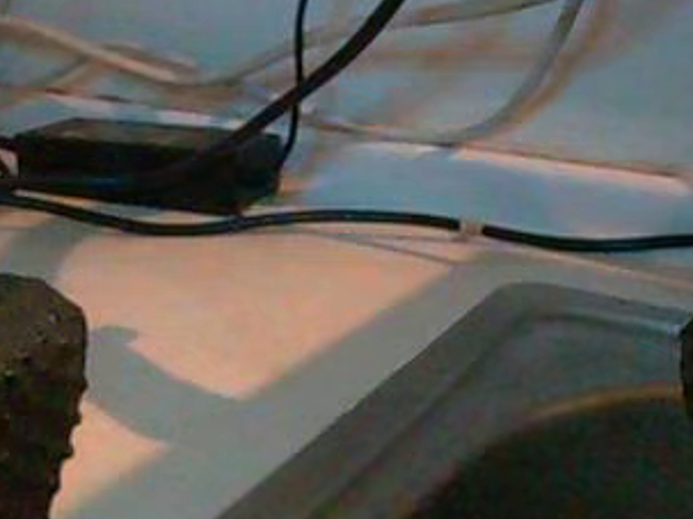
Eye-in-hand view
Distance, the spot at pixel 273,142 to the spot at pixel 351,515?
[A] 5.1 in [B] 21.5 in [C] 2.5 in [D] 10.5 in
D
farther from camera: the spot at pixel 133,355 or the spot at pixel 474,170?
[A] the spot at pixel 474,170 [B] the spot at pixel 133,355
A
distance camera the spot at pixel 351,515
[A] 2.1 in [B] 4.3 in [C] 8.8 in [D] 17.9 in
C
which one is more distant the spot at pixel 156,83 or the spot at pixel 472,179
[A] the spot at pixel 156,83 [B] the spot at pixel 472,179
A
Between the spot at pixel 133,355 and the spot at pixel 264,60, what's the distance?
[A] 27.8 in [B] 11.9 in [C] 7.8 in [D] 18.2 in
C
distance from the spot at pixel 156,83 to the spot at pixel 472,179?
[A] 7.3 in [B] 3.6 in
A
Range to the spot at pixel 264,60?
[A] 11.7 in [B] 17.6 in
B
What is the depth value of the spot at pixel 273,142?
[A] 18.0 in [B] 8.7 in [C] 37.0 in [D] 76.3 in
A
